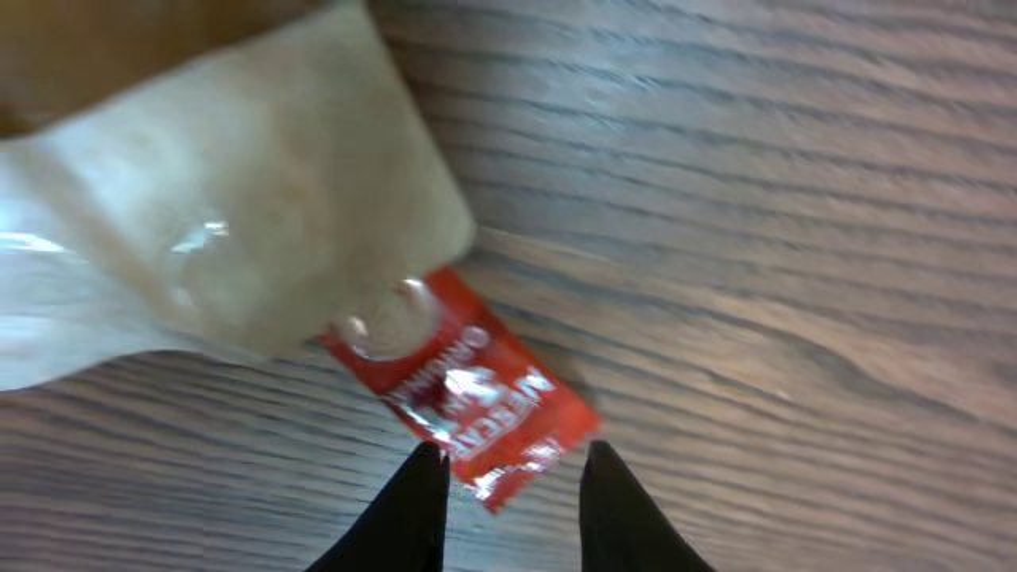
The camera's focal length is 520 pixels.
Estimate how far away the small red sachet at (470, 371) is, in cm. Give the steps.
Actual span ≈ 3.0 cm
Edges: (412, 430), (509, 332)
Span in pixels = √((509 - 412)² + (430 - 332)²) = 138 px
Depth = focal length × actual span / span in pixels = 520 × 3.0 / 138 = 11.3 cm
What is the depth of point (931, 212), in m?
0.11
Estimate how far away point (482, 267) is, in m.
0.11
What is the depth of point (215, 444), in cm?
11.1
